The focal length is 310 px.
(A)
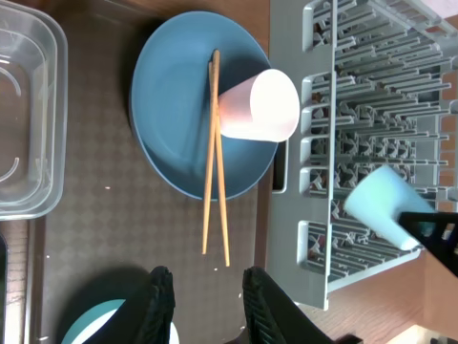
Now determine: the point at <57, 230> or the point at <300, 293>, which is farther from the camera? point at <300, 293>
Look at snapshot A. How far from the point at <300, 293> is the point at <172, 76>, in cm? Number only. 32.0
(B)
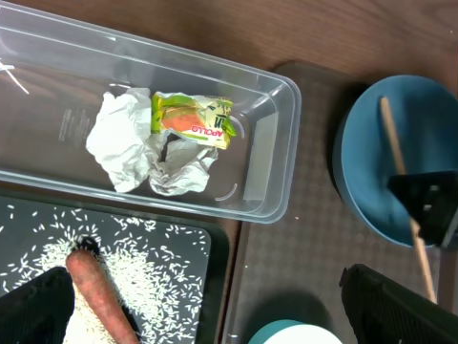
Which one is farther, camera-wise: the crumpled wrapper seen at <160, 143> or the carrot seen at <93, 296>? crumpled wrapper
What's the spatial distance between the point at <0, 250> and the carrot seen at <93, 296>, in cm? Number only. 10.4
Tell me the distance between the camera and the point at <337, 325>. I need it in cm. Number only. 38.0
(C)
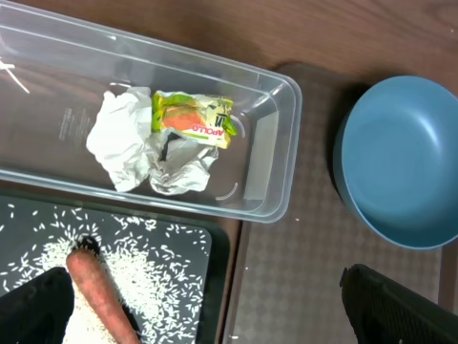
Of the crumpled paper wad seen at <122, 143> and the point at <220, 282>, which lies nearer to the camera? crumpled paper wad seen at <122, 143>
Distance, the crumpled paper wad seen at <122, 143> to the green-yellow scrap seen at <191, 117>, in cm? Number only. 7.2
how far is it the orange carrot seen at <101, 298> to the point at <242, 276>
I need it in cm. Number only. 15.2
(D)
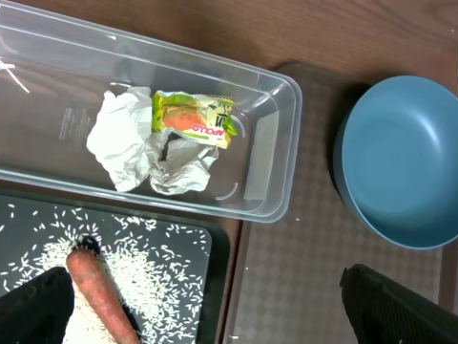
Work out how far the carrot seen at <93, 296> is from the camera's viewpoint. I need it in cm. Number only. 28.5
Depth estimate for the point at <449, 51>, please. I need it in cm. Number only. 47.4
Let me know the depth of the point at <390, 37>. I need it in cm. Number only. 44.7
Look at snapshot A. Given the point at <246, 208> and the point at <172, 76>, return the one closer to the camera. point at <172, 76>
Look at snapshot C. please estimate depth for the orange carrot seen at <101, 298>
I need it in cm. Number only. 28.7
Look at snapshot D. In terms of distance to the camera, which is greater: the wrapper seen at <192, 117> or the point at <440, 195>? point at <440, 195>
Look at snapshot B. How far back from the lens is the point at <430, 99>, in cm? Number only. 40.9
